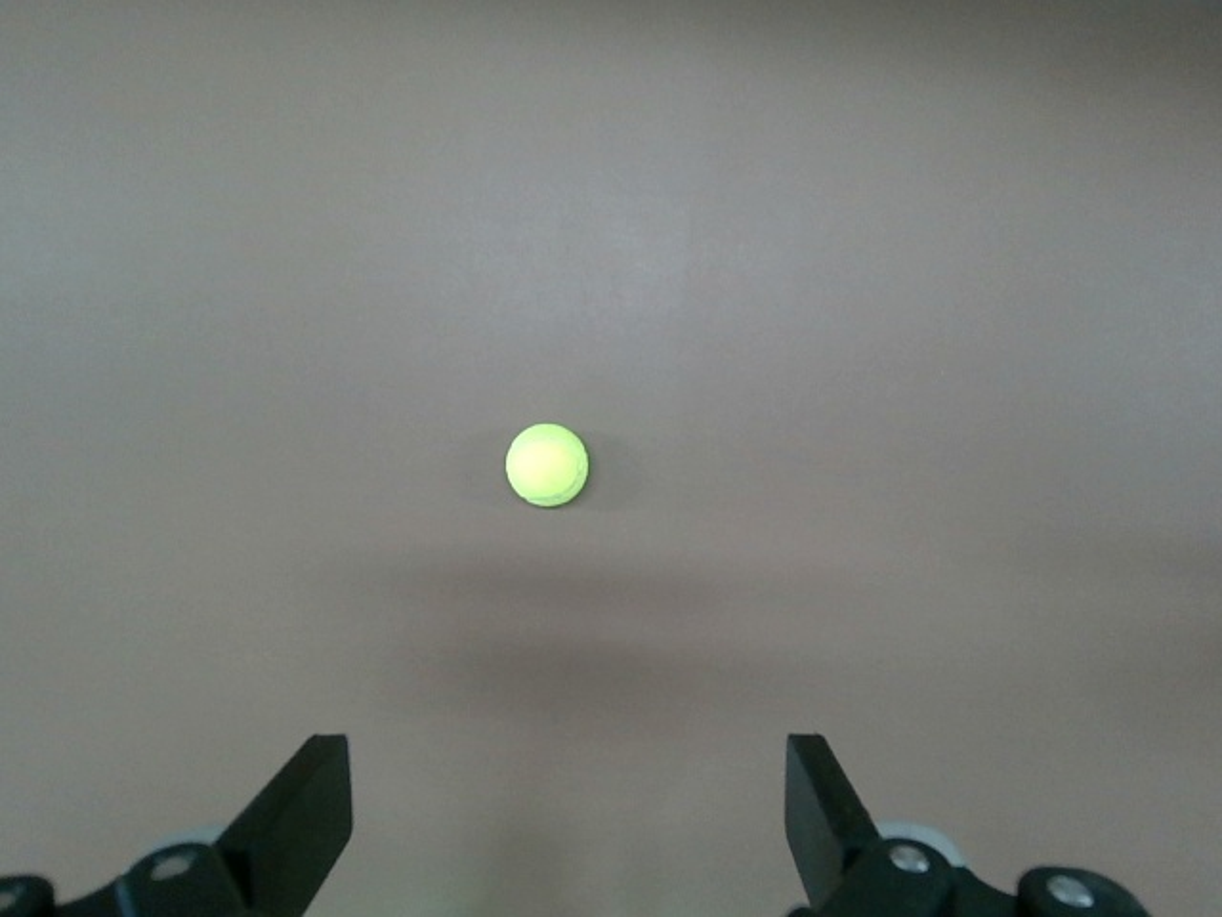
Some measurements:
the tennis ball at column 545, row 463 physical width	6 centimeters
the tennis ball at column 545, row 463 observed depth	58 centimeters
